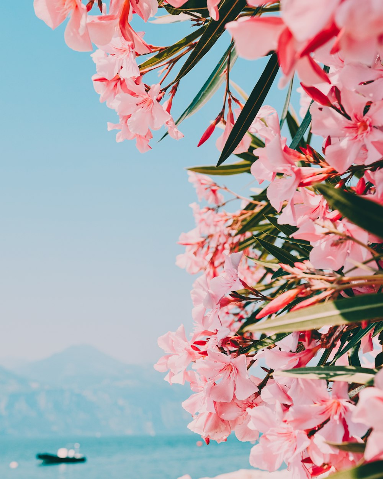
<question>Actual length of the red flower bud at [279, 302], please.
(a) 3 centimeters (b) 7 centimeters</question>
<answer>a</answer>
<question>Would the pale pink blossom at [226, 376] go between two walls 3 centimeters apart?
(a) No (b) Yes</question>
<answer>a</answer>
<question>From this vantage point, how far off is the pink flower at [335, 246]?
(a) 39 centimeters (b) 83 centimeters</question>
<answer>a</answer>
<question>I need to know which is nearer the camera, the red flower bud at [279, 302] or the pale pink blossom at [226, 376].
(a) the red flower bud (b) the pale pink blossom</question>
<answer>a</answer>
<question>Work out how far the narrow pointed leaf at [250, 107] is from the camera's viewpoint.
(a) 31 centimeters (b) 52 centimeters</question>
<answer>b</answer>
